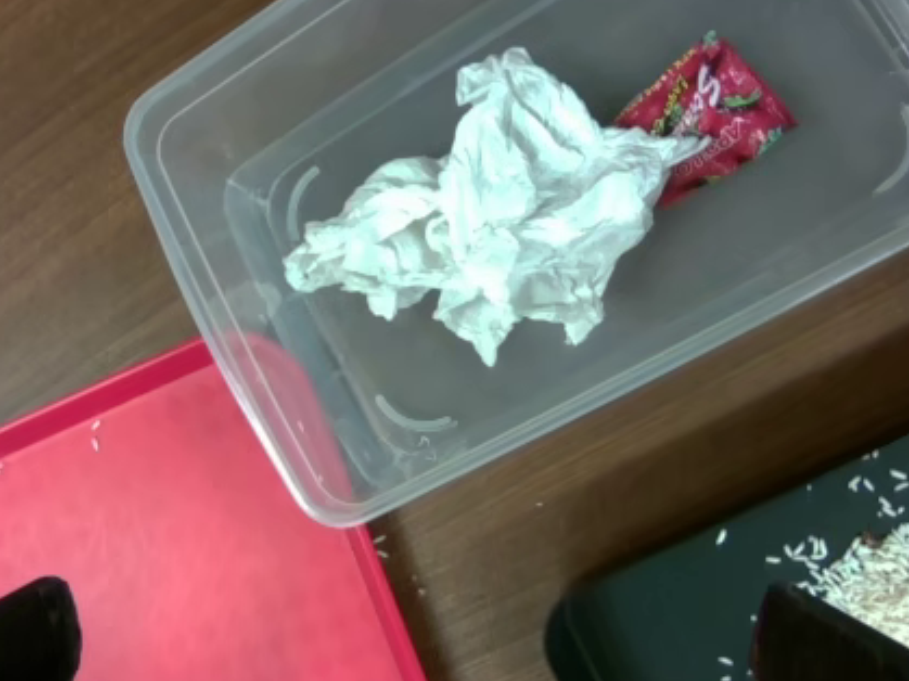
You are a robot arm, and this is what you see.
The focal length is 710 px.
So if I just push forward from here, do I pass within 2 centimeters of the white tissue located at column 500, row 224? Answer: nope
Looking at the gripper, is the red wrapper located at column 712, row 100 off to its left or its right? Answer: right
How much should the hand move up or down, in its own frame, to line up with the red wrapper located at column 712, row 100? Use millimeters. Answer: up 45
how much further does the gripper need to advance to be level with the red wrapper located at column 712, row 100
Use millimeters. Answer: 255
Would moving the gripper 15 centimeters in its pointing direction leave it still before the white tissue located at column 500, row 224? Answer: yep
